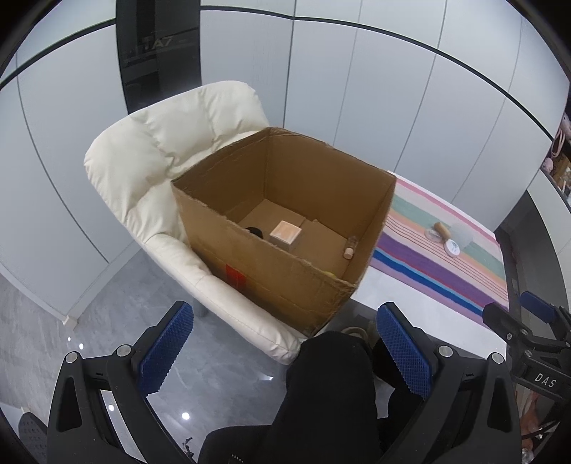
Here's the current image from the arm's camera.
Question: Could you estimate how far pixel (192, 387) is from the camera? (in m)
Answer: 0.61 metres

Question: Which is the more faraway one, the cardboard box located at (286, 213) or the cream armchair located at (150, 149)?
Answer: the cardboard box

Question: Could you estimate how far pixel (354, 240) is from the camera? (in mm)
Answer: 521 millimetres

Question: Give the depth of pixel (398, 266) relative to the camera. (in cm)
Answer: 45 centimetres

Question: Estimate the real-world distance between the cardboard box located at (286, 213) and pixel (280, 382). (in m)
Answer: 0.58 metres

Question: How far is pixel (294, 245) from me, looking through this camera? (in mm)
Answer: 487 millimetres

